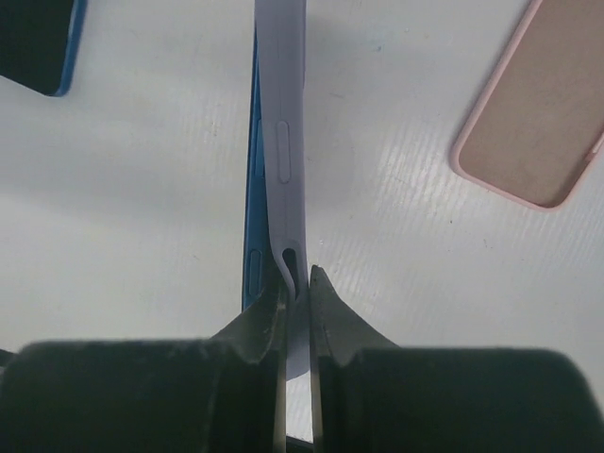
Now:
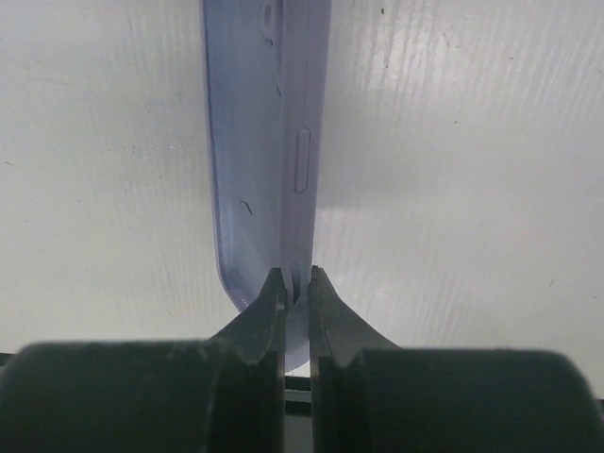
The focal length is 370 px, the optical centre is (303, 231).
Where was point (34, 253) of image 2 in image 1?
[183, 315]
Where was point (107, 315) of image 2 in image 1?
hidden
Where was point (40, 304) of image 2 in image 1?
hidden
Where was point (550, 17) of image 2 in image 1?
[545, 242]
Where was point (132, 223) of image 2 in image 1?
hidden
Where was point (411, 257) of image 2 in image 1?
hidden
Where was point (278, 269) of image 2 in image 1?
on the gripper
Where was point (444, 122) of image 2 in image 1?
[478, 286]
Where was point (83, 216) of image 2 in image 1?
[229, 298]
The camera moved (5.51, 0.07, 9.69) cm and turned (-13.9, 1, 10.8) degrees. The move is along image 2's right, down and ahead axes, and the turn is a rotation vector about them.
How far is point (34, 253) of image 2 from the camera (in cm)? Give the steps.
Match in image 1: (183, 315)
Lens distortion: small
Corrected for the turn = (183, 315) rotated by (13.9, -1, -10.8) degrees = (189, 245)
Parallax in x = 189 − 34 = 155 px
Pixels from centre = 189 − 303 = -114 px
Depth = (focal length × move right − pixels from centre × move ahead) ÷ parallax = (370 × 5.51 − (-114) × 9.69) ÷ 155 = (2038.7 − (-1104.66)) ÷ 155 = 3143.36 ÷ 155 = 20.3 cm
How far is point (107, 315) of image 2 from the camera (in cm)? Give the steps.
Match in image 1: hidden, so can't triangulate
Estimated depth ≈ 22.0 cm
